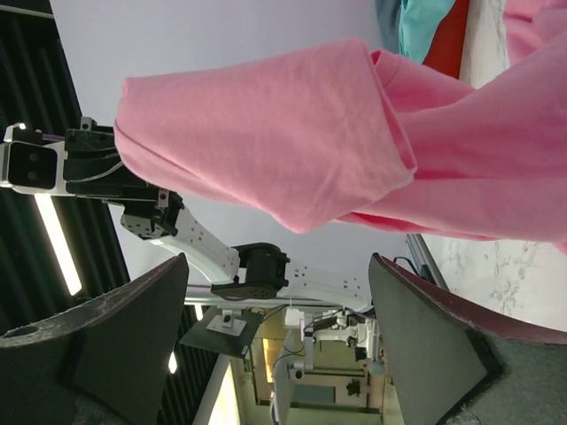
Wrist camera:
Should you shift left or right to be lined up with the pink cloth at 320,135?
My answer: right.
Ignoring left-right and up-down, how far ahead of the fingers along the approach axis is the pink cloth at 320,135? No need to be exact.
0.07m along the approach axis.
